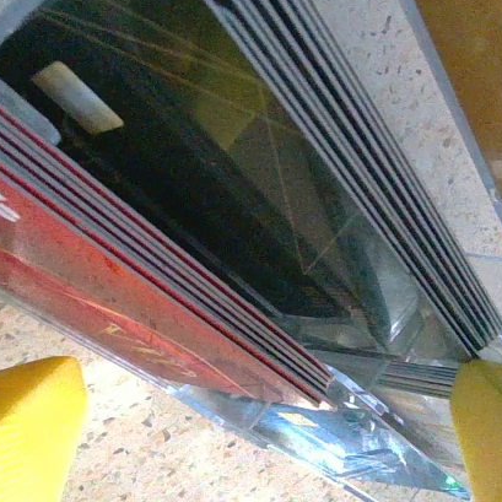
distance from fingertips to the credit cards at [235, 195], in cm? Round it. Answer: About 4 cm.
